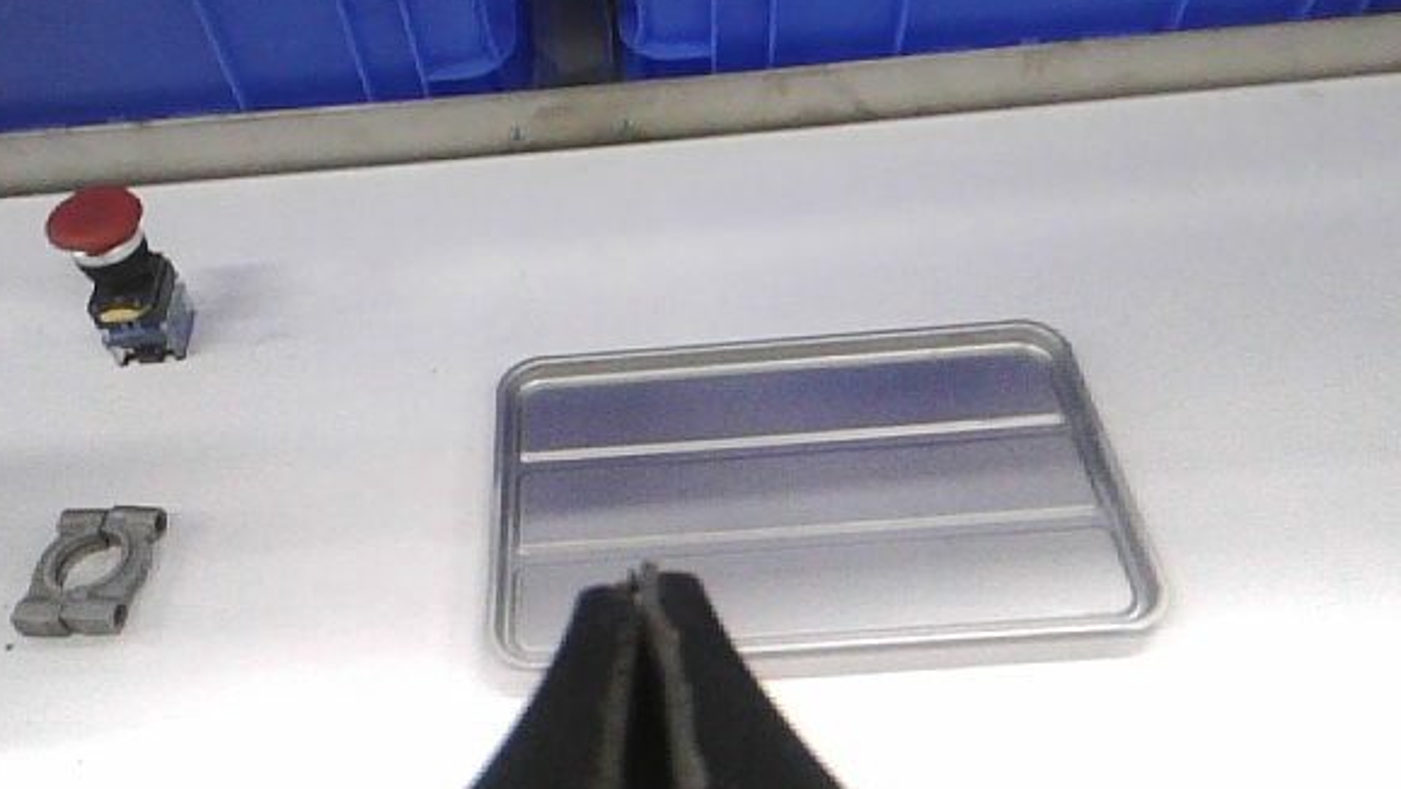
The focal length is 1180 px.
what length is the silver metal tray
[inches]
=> About 9.2 inches.
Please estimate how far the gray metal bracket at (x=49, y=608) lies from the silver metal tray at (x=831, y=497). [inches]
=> About 11.5 inches.
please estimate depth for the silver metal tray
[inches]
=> About 17.8 inches.
